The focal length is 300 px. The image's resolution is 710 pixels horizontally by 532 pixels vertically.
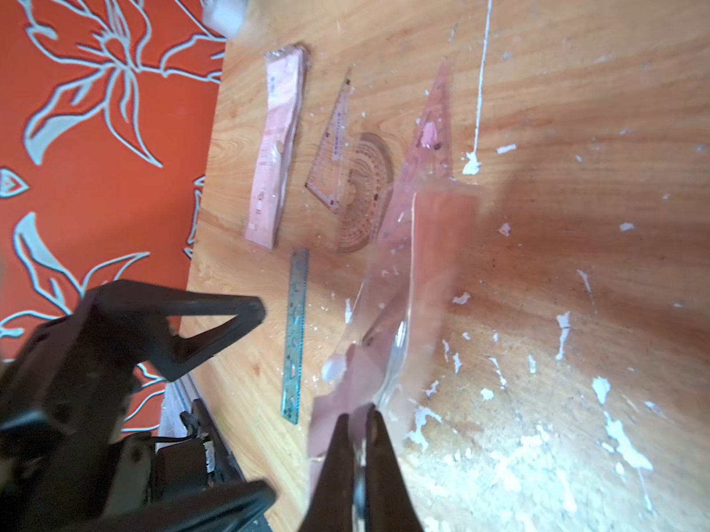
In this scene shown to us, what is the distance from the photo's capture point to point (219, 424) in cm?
42.6

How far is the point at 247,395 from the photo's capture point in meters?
0.375

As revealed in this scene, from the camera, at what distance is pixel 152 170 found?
577mm

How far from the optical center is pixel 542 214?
15.2 centimetres

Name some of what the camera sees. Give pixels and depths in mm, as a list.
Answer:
- grey-green straight ruler (296, 337): 305 mm

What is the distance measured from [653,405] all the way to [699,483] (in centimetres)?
2.5

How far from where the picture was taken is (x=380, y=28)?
10.07 inches

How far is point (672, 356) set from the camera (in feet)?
0.376

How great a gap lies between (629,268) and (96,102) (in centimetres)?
72.4

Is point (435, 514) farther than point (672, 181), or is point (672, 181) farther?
point (435, 514)

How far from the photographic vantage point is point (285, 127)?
1.117 feet

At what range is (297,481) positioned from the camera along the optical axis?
282 mm

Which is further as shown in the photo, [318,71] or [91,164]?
[91,164]

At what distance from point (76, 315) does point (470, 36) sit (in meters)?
0.266

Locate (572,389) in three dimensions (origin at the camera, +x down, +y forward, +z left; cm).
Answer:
(5.3, 13.7, -10.1)

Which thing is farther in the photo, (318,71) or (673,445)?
(318,71)

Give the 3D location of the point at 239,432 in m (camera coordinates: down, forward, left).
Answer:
(0.194, 0.381, 0.144)

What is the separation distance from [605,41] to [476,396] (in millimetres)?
179
